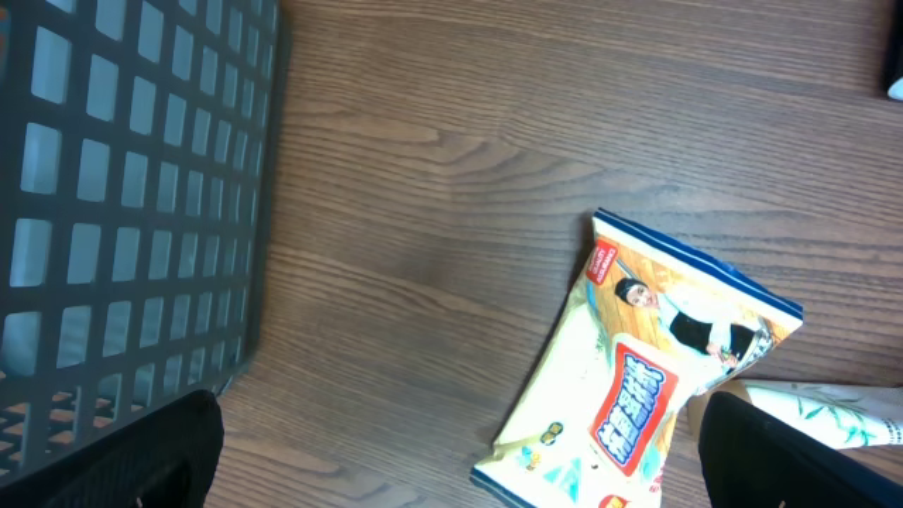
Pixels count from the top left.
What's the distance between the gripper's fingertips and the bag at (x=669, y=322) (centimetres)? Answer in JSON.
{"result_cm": 23.0}
